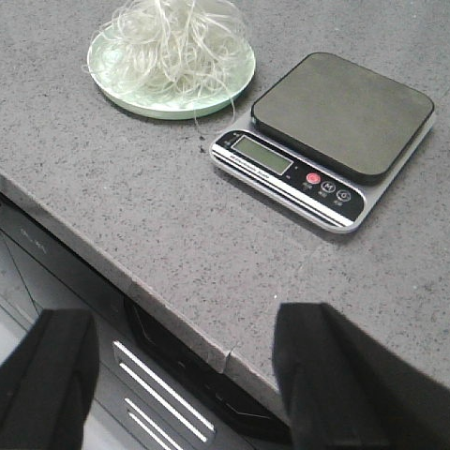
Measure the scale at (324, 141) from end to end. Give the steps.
Real size ≈ 14.2 cm
Endpoints: (262, 95), (395, 174)
Apparent size = √((395 − 262)² + (174 − 95)²) = 155 px
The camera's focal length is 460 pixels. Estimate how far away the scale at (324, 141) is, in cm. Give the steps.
Distance from the camera = focal length × real size / apparent size = 460 × 14.2 / 155 = 42.1 cm
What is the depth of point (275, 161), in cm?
41.7
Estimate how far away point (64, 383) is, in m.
0.086
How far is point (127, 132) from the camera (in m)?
0.467
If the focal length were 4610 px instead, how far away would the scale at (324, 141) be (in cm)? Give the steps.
Distance from the camera = focal length × real size / apparent size = 4610 × 14.2 / 155 = 422.3 cm
